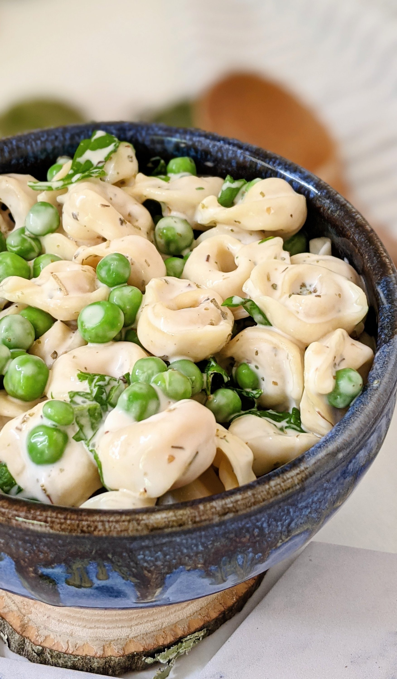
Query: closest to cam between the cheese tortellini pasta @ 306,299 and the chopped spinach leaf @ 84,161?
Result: cheese tortellini pasta
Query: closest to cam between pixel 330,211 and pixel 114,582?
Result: pixel 114,582
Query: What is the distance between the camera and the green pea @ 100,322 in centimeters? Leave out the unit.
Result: 20.1
